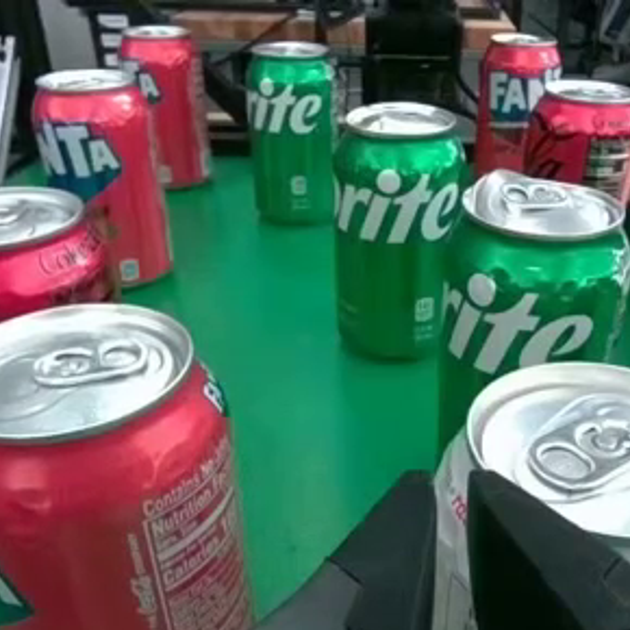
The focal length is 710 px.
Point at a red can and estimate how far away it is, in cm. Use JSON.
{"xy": [79, 446], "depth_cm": 15.0}
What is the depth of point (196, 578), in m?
0.178
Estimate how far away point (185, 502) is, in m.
0.165
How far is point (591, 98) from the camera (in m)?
0.405
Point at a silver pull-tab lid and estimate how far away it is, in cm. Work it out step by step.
Pixel: (526, 207)
Opposite edges: (466, 193), (617, 225)
Size in pixels = sqrt((617 - 466)^2 + (225 - 193)^2) = 154 px
True size: about 5.4 cm
Depth = focal length * true size / size in pixels = 710 * 5.4 / 154 = 24.9 cm
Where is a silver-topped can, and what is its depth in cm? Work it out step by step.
Pixel: (537, 261)
Opposite edges: (444, 304), (622, 317)
Size in pixels = sqrt((622 - 444)^2 + (317 - 304)^2) = 178 px
True size: about 6.3 cm
Depth = focal length * true size / size in pixels = 710 * 6.3 / 178 = 25.1 cm
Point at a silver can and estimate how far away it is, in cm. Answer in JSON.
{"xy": [613, 444], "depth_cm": 13.3}
